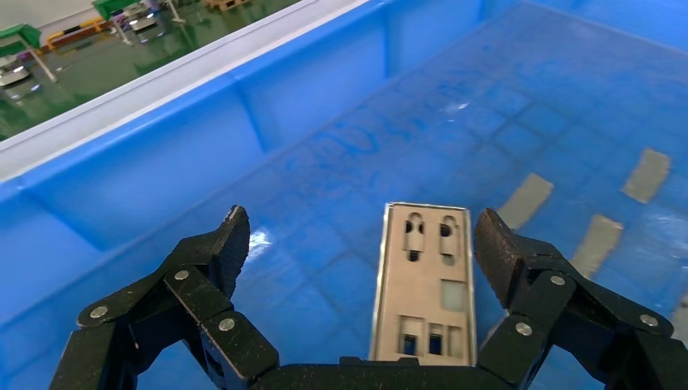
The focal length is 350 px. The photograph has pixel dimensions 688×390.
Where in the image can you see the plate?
[426,284]

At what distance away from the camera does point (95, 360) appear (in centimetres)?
7.9
